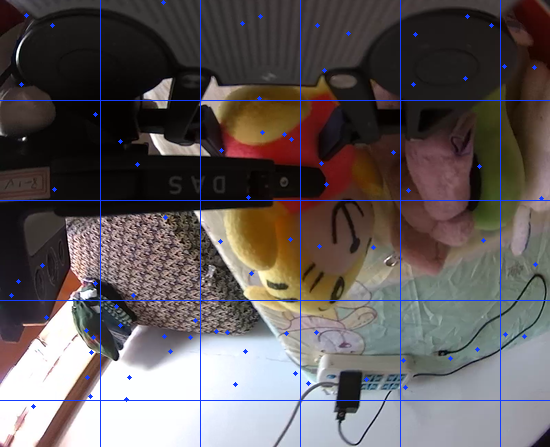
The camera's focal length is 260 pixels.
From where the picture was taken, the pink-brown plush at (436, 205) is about 4.9 inches away.
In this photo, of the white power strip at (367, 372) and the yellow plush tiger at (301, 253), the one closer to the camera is the yellow plush tiger.
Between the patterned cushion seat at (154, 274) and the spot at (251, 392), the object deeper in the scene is the patterned cushion seat at (154, 274).
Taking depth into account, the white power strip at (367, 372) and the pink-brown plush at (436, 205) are 13.3 inches apart.
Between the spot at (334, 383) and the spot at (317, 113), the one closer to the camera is the spot at (317, 113).
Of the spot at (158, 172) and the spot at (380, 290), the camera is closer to the spot at (158, 172).
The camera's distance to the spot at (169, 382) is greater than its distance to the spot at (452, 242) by 20.0 inches.
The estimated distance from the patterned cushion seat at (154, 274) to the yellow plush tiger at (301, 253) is 23.3 inches.
